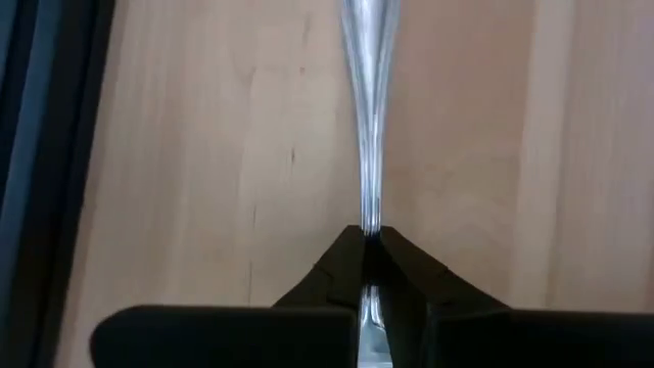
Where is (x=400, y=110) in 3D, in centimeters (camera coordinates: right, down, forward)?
(2.2, -2.4, 10.3)

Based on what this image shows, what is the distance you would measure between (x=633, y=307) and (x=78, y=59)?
0.188 metres

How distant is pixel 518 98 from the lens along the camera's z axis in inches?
4.06

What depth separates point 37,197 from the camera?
96 millimetres

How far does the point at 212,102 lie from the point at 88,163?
42 mm

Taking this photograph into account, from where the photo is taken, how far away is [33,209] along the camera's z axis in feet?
0.312

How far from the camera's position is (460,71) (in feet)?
0.338

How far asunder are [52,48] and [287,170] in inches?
3.06

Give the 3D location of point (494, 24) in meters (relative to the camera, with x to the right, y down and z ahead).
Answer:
(0.052, -0.052, 0.104)

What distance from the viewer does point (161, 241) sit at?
10.1cm

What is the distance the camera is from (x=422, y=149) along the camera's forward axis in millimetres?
102

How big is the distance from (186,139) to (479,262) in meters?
0.098

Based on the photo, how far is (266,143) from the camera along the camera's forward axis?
0.335 feet

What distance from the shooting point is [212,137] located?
102mm

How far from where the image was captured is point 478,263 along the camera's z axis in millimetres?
102

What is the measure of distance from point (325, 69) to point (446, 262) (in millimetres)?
70

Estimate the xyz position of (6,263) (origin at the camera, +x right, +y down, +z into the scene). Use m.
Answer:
(-0.090, 0.021, 0.091)
